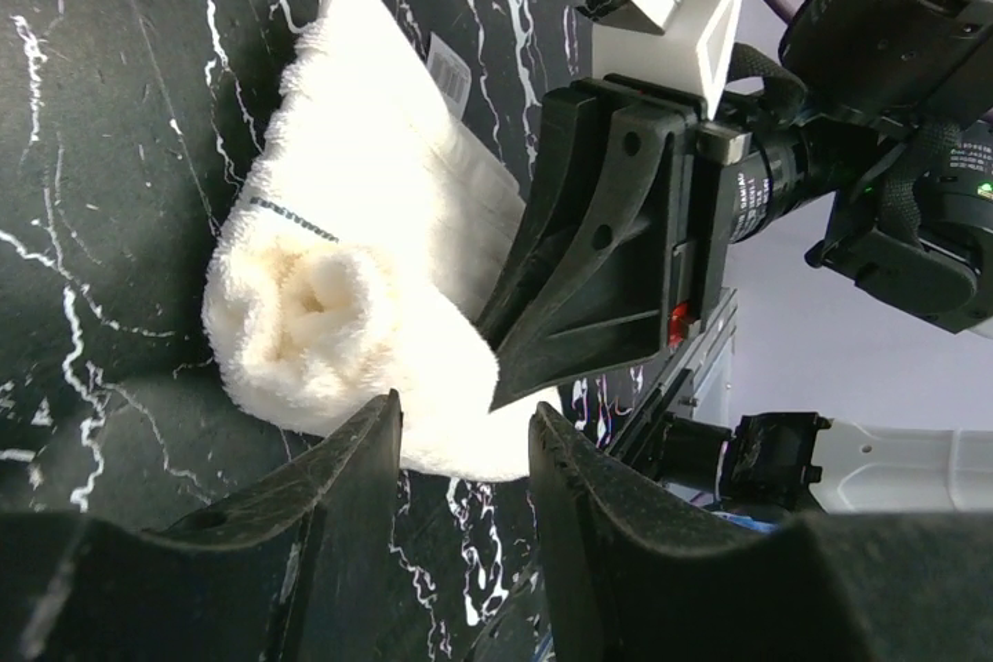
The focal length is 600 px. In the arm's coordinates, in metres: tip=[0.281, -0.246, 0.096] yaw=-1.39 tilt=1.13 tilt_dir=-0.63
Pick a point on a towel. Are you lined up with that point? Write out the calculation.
Towel: at (371, 344)
Where the gripper would land, going straight down: (346, 386)
Offset right in the picture ~ 0.004 m
Offset up in the picture ~ 0.012 m
Picture right, in the arm's axes = (cos(yaw), sin(yaw)) = (cos(-1.39), sin(-1.39)) = (0.180, -0.984)
Picture up, in the arm's axes = (-sin(yaw), cos(yaw)) = (0.984, 0.180)
Move = offset right * picture right + offset up * picture up = 0.004 * (0.180, -0.984) + 0.012 * (0.984, 0.180) = (0.013, -0.002) m
Goal = tip + move = (0.281, -0.246) + (0.013, -0.002) = (0.294, -0.248) m
Length of the move = sqrt(0.013**2 + (-0.002)**2) = 0.013 m
Lined up (within 0.02 m)? 0.013 < 0.02, so yes
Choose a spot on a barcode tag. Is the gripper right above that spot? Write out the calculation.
Barcode tag: at (448, 69)
Where the gripper would land, going straight down: (346, 386)
Offset right in the picture ~ 0.104 m
Offset up in the picture ~ 0.110 m
Picture right, in the arm's axes = (cos(yaw), sin(yaw)) = (cos(-1.39), sin(-1.39)) = (0.180, -0.984)
Picture up, in the arm's axes = (-sin(yaw), cos(yaw)) = (0.984, 0.180)
Move = offset right * picture right + offset up * picture up = 0.104 * (0.180, -0.984) + 0.110 * (0.984, 0.180) = (0.127, -0.083) m
Goal = tip + move = (0.281, -0.246) + (0.127, -0.083) = (0.408, -0.329) m
Length of the move = sqrt(0.127**2 + (-0.083)**2) = 0.152 m
Lined up (within 0.02 m)? 0.152 >= 0.02, so no
